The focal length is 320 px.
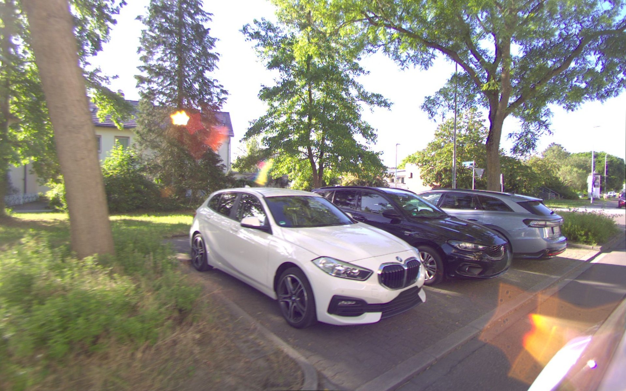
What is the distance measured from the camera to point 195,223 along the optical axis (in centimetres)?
569

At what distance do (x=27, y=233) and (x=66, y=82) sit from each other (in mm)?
1808

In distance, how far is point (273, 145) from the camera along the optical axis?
54.1 ft

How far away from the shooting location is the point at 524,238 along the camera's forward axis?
21.0 feet

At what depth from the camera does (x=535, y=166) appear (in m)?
38.1

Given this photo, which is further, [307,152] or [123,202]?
[307,152]

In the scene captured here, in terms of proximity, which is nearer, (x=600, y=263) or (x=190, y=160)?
(x=600, y=263)

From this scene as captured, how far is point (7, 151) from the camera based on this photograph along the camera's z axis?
14073 millimetres

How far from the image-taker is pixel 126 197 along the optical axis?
1601 cm

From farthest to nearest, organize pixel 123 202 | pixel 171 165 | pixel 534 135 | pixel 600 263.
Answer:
pixel 171 165 → pixel 123 202 → pixel 534 135 → pixel 600 263

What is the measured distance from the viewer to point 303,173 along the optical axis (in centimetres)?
2188

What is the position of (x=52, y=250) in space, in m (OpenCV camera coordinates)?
(-3.42, 0.76, 4.32)

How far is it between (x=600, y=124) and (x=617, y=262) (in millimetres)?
40051

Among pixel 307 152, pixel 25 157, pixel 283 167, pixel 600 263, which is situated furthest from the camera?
pixel 283 167

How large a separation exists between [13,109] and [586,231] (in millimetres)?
20057

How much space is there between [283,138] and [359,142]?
16.3 ft

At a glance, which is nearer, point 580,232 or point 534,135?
point 580,232

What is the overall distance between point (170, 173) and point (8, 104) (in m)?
8.11

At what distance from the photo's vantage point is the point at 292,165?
68.3 ft

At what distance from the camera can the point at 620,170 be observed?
58066mm

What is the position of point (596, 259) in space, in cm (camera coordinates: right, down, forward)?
(691, 157, 778)

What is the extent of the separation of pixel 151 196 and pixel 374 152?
11.7m

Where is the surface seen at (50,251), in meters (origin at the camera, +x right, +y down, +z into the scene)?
(-3.04, 0.68, 3.81)
